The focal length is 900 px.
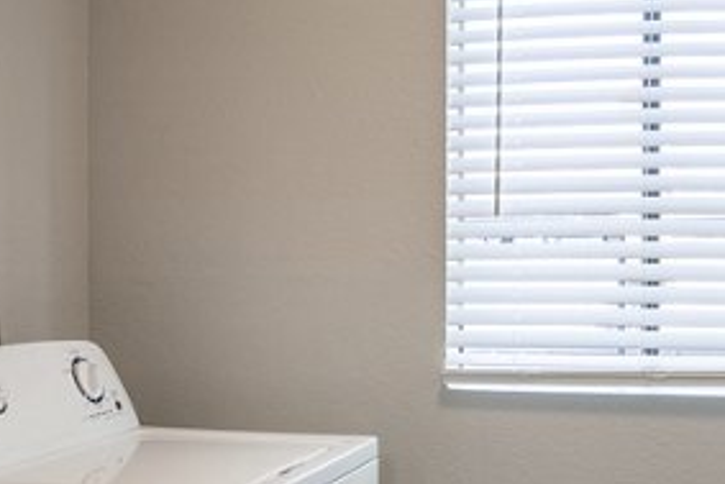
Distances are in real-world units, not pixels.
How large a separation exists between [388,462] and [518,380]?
0.35 metres

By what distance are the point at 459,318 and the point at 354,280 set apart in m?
0.25

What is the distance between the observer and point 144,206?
2226 millimetres

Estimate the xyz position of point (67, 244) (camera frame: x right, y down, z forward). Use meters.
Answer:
(-0.65, 0.01, 2.21)

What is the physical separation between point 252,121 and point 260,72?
11 cm

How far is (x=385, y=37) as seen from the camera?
2.03m

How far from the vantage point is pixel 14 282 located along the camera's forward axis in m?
2.06

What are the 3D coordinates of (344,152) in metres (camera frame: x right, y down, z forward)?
(-0.03, -0.20, 2.06)

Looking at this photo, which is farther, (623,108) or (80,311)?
(80,311)

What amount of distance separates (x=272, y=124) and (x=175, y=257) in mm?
386

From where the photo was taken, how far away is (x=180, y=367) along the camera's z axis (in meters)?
2.19

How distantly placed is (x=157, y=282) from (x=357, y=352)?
508 mm

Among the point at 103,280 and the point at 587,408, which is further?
the point at 103,280

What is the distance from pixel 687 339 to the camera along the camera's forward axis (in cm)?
181

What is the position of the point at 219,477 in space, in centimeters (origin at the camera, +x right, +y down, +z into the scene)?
(-22, 38, 151)

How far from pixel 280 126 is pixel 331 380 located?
22.9 inches

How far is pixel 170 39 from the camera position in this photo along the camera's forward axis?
2.21m

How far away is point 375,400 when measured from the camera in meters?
2.03

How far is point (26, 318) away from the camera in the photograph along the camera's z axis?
2.09m

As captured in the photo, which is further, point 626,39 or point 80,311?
point 80,311

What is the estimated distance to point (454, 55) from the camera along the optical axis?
1.99m
